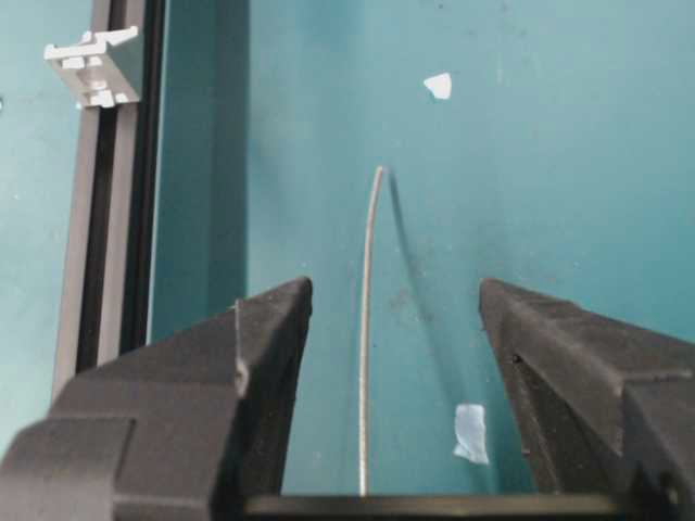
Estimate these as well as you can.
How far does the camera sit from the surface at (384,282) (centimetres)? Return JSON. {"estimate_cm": 23.7}
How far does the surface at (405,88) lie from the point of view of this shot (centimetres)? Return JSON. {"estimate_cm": 26.2}
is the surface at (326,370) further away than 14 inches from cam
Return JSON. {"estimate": false}
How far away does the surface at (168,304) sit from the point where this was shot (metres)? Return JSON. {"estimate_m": 0.243}
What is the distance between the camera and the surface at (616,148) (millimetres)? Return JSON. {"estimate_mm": 244}
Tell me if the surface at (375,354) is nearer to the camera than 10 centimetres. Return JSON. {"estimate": false}
